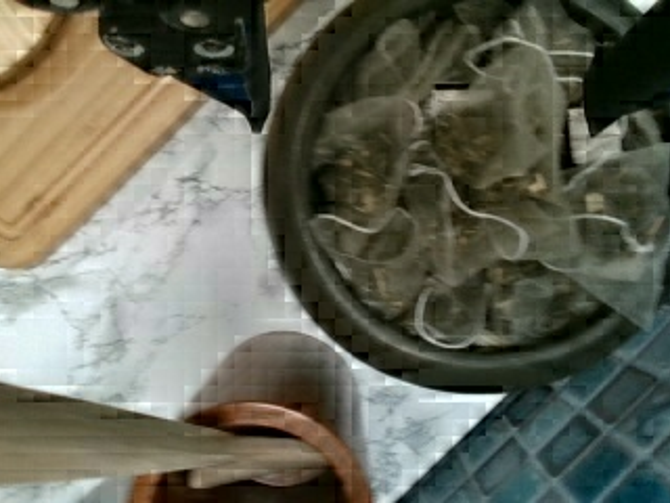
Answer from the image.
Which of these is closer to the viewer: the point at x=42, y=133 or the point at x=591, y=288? The point at x=591, y=288 is nearer the lens.
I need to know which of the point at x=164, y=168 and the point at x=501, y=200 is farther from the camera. Farther: the point at x=164, y=168
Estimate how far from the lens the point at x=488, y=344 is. It's roughly 9.2 in from the lens.
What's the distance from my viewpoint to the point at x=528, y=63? Looks like 8.1 in.
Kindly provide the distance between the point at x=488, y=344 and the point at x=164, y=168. Estimated: 8.6 in.
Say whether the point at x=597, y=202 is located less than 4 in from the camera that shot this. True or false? false
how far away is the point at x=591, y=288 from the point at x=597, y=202 Around 1.1 in.
